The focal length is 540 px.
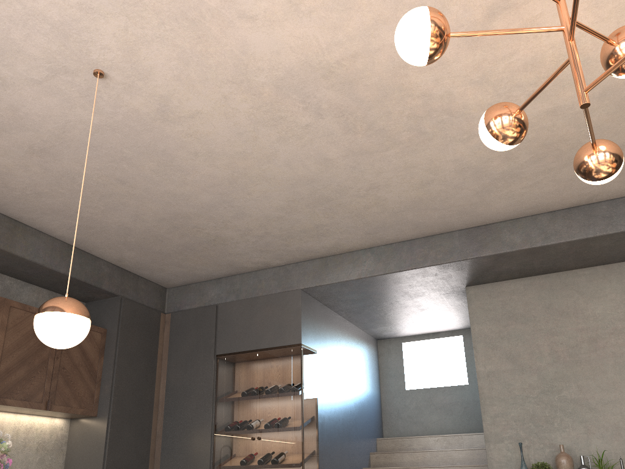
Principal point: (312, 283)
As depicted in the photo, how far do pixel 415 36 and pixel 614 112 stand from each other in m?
2.22

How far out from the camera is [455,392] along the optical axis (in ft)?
22.4

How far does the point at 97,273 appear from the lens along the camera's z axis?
5.29 meters

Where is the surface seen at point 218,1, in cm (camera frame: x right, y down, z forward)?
(-44, -133, 254)

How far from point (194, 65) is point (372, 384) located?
496 centimetres

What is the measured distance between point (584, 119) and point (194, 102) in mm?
2446

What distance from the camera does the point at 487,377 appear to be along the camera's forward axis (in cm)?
513

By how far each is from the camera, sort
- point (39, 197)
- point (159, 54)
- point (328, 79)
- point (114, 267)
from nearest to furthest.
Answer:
1. point (159, 54)
2. point (328, 79)
3. point (39, 197)
4. point (114, 267)

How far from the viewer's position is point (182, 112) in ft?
10.8

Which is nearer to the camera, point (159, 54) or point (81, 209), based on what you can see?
point (159, 54)

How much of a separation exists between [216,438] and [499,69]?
412 centimetres

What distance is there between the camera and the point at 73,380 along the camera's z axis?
5.00 meters

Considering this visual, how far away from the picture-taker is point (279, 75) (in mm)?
3005

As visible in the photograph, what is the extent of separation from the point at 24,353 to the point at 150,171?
2015mm

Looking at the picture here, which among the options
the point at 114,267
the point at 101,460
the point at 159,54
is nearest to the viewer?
the point at 159,54

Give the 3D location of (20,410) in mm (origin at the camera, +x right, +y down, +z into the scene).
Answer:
(-2499, 1079, 4612)

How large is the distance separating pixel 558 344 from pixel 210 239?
3351 millimetres

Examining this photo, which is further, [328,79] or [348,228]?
[348,228]

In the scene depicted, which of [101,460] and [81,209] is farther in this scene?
[101,460]

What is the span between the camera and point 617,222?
14.3ft

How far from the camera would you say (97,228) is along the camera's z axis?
4.74 m

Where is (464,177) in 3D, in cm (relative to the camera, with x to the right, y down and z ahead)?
(114, -80, 406)

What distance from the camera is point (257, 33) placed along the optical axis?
2.72m
